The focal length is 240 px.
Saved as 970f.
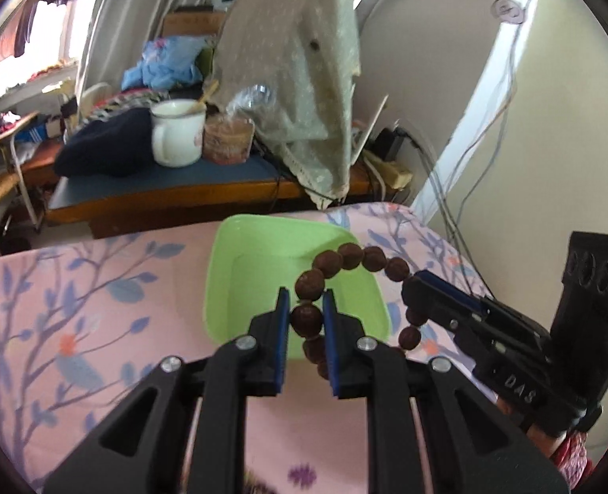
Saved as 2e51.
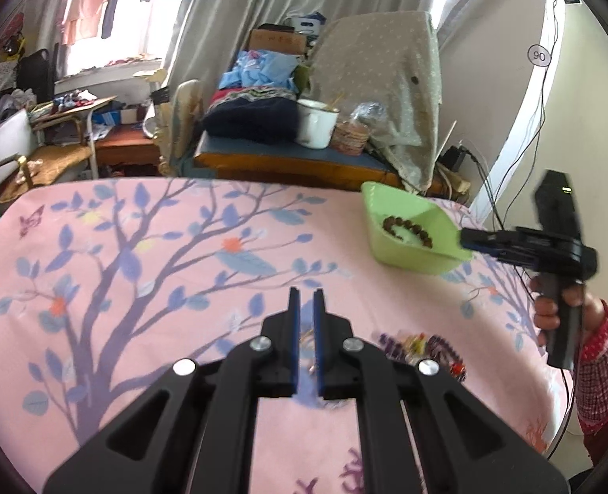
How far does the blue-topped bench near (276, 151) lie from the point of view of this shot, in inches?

17 inches

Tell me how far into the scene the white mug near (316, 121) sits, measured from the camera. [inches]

16 inches

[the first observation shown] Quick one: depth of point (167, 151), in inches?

11 inches

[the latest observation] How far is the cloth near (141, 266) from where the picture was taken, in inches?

9 inches

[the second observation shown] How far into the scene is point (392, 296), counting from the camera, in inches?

11 inches

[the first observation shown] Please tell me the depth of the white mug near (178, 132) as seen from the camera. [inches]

11 inches

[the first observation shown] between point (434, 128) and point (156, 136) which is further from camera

point (434, 128)

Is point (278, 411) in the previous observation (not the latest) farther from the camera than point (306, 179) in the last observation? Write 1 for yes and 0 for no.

0

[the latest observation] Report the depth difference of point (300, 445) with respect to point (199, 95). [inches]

-29 inches

